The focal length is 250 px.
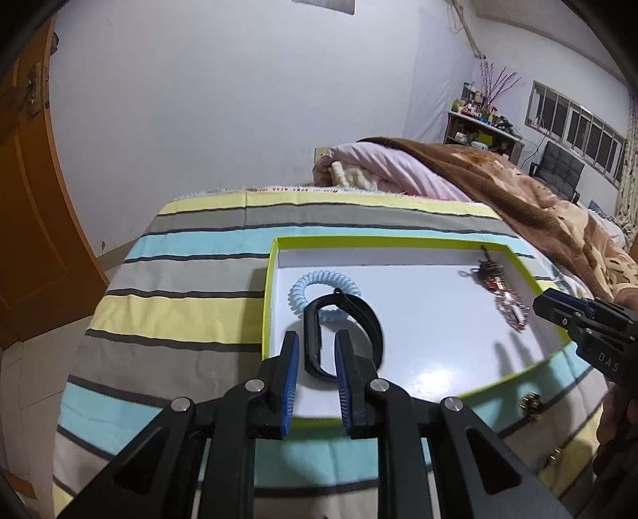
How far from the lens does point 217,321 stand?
180 mm

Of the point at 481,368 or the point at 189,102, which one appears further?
the point at 189,102

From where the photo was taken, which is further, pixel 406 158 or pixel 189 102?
pixel 189 102

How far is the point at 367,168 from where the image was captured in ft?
1.88

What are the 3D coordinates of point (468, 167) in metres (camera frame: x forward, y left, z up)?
(0.575, -0.457, 0.319)

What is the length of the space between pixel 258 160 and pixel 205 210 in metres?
0.97

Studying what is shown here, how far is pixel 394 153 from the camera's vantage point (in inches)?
21.75

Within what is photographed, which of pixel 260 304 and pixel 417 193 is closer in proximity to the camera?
pixel 260 304

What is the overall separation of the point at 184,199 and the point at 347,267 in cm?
27.6

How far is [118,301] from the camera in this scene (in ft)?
0.59

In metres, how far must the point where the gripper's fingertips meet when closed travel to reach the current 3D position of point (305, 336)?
0.03

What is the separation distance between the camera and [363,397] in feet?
0.25

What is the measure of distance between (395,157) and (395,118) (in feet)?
4.12

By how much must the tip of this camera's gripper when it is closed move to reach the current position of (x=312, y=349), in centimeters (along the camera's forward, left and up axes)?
(1.8, 0.2, -1.2)

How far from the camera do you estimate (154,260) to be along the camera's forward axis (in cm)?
22.6

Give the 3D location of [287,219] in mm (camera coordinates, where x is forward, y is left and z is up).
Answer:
(292, 34, 67)

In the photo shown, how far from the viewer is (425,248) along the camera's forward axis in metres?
0.23

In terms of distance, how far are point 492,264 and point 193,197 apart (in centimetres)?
41.8

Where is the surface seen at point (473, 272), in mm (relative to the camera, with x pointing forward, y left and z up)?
(240, -181, 3)

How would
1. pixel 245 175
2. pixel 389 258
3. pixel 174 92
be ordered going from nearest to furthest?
pixel 389 258
pixel 174 92
pixel 245 175

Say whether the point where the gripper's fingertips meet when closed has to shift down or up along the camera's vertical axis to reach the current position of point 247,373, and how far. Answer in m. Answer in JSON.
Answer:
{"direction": "down", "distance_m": 0.032}

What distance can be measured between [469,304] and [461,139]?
2325 mm

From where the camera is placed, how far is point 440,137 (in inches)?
71.78

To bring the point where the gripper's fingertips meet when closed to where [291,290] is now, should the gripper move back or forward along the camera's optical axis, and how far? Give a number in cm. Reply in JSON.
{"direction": "forward", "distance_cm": 7.7}

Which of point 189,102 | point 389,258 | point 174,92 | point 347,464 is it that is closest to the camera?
point 347,464

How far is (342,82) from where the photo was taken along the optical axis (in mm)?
1052

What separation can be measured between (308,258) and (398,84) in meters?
1.73
